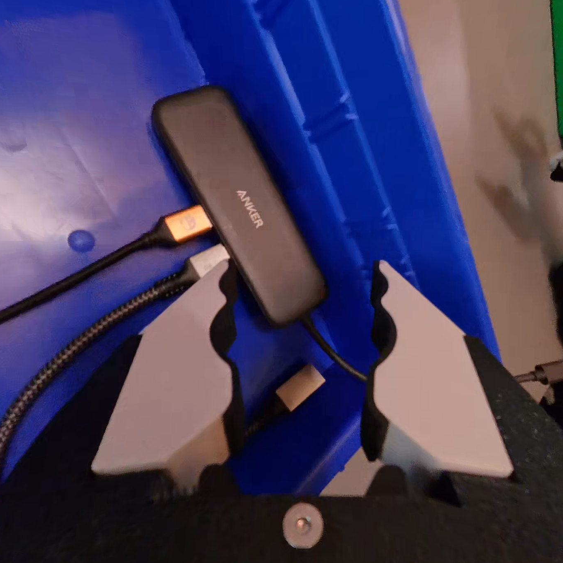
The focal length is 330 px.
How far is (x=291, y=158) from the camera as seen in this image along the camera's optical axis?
0.165 m

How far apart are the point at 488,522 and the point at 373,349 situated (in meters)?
0.141

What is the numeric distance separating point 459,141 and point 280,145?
0.217 metres

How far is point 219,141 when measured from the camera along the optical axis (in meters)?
0.165

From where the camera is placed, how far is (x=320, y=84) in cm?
13.5

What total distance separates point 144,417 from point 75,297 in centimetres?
10.2

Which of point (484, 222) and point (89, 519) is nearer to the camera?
point (89, 519)

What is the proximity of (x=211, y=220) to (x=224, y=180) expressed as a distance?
2.1 centimetres

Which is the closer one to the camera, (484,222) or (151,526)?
(151,526)

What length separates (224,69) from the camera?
168mm

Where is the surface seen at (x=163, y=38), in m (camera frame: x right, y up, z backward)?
(-0.056, 0.117, -0.172)

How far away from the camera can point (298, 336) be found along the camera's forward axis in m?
0.206

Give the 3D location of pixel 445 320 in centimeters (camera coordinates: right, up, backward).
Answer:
(4.9, -1.2, -9.5)

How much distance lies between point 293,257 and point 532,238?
0.352 m

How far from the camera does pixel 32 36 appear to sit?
5.79 inches

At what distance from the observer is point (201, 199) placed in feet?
0.527

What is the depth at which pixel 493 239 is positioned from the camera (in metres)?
0.327

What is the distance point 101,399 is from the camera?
0.076 m

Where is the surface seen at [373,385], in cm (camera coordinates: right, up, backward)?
(2.2, -2.5, -7.6)

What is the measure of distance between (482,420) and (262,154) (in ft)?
0.518
